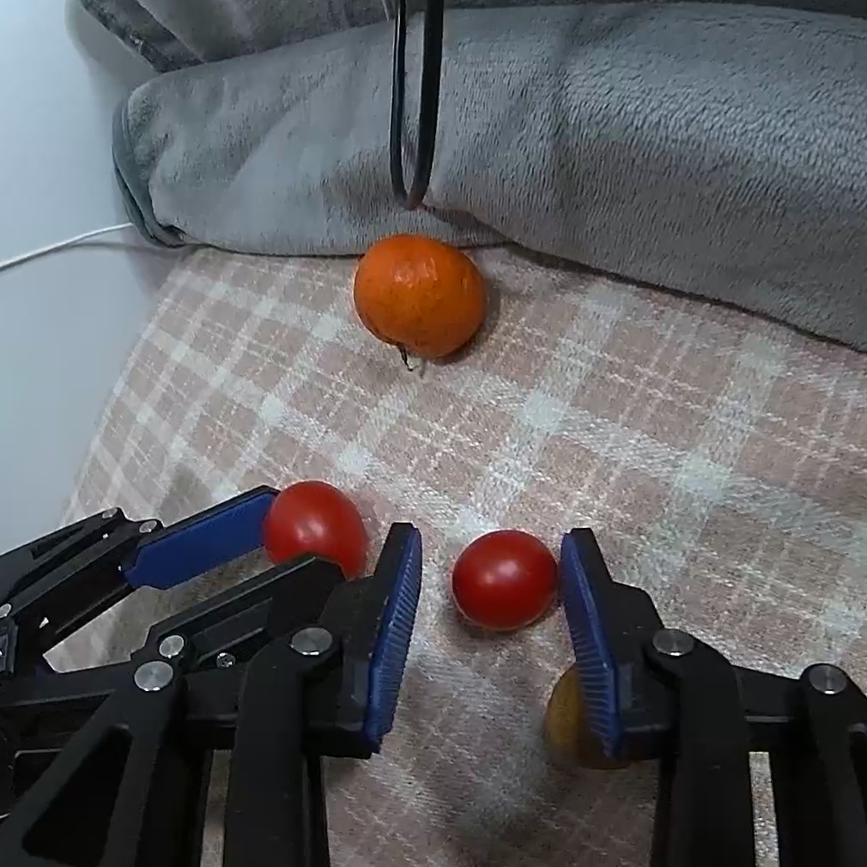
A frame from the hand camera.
Image-space vertical direction of the brownish fruit at (570, 724) relative to the orange at (419, 294): up or down?
(A) down
(B) up
=> A
Which way across the photo must the small red tomato at (505, 580) be dragged so that it reaches the checked cloth at (737, 467)? Pick right or left.
(A) right
(B) left
=> A
If the robot picked up the brownish fruit at (570, 724), which way would it have to carry it in the image to reach the small red tomato at (505, 580), down or up?
(A) up
(B) down
=> A
